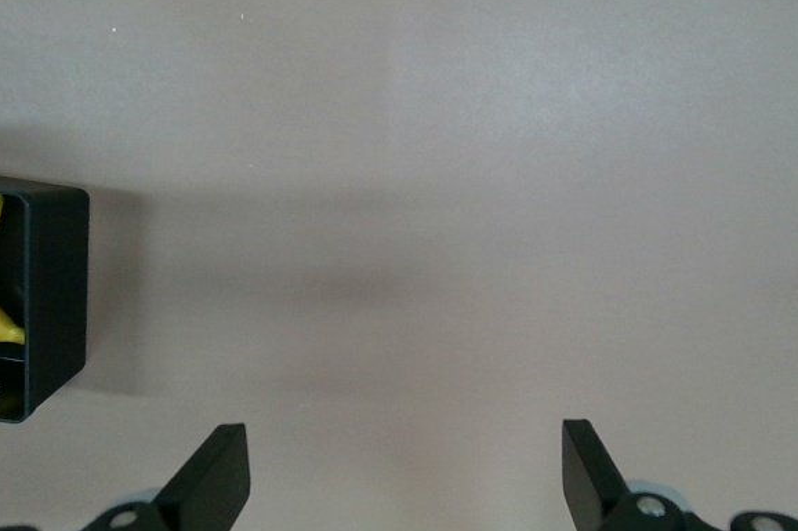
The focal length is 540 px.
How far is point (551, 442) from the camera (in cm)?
64.3
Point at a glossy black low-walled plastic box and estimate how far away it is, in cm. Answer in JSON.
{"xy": [43, 224], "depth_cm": 52.0}
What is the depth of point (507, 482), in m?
0.655
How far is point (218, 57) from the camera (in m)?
0.567
